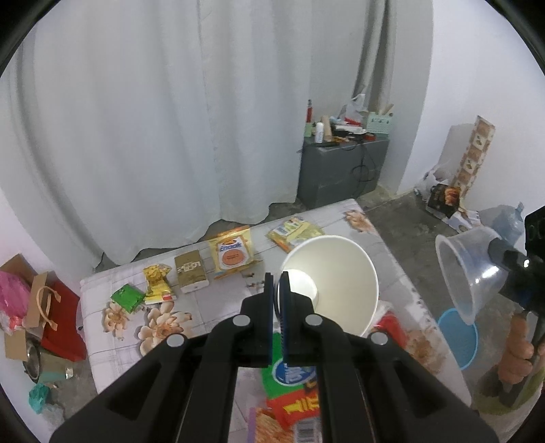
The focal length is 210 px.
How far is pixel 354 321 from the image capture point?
14.0 cm

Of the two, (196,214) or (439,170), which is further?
(439,170)

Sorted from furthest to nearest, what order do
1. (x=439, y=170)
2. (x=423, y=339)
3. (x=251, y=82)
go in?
(x=439, y=170), (x=251, y=82), (x=423, y=339)

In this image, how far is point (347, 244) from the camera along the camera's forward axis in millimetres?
142

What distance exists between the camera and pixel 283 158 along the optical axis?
39.67 inches

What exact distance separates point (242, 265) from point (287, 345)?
32.1 cm

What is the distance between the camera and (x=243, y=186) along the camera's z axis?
3.224 feet

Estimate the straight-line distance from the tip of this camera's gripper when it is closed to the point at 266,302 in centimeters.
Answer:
2.9

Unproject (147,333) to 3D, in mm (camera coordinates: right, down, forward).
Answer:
(-229, 190, 300)

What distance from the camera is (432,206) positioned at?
1.111m

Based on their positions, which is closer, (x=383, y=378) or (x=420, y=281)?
(x=383, y=378)

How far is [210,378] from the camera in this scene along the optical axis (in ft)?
0.179

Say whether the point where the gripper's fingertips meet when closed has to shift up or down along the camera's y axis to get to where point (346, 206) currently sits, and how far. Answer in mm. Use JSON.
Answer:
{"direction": "up", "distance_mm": 95}

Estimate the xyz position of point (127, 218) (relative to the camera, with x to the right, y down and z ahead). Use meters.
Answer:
(-0.700, -0.054, 0.836)

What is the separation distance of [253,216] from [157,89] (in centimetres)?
78.9

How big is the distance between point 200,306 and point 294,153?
0.879 meters

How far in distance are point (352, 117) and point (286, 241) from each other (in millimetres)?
1072

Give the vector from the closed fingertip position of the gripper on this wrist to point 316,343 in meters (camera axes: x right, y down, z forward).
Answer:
(0.017, 0.010, -0.057)

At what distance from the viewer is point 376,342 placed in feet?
0.217

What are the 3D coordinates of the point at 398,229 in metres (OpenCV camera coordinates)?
(0.755, -0.002, 1.099)

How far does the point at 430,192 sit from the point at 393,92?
2.399ft

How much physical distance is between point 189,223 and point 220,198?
0.208 meters

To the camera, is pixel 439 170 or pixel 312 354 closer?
pixel 312 354

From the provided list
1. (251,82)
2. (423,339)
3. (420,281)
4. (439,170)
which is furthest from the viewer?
(439,170)

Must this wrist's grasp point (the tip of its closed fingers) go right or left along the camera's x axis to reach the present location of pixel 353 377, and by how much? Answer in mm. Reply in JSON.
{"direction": "right", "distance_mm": 26}

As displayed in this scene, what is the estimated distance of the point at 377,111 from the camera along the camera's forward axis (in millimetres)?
1010

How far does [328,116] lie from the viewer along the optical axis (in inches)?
42.70
